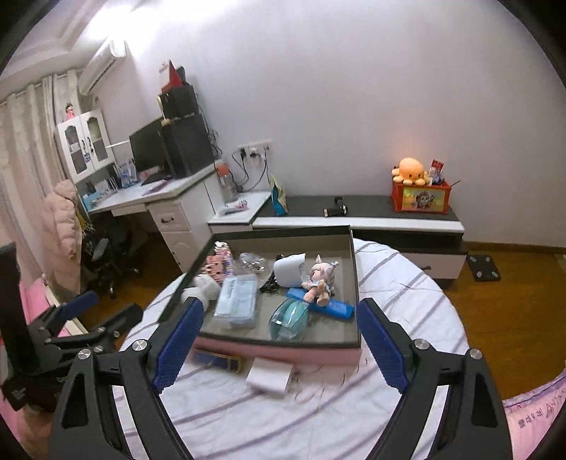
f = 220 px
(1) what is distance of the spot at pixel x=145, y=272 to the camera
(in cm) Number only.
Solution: 176.1
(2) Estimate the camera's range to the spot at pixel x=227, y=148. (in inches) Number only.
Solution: 54.3
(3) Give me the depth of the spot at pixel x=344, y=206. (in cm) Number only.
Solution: 110.9
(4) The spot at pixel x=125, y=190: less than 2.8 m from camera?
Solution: Yes.
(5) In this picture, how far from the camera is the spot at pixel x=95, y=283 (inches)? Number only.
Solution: 69.1
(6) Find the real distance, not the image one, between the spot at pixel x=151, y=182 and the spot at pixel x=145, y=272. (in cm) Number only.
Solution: 85.2
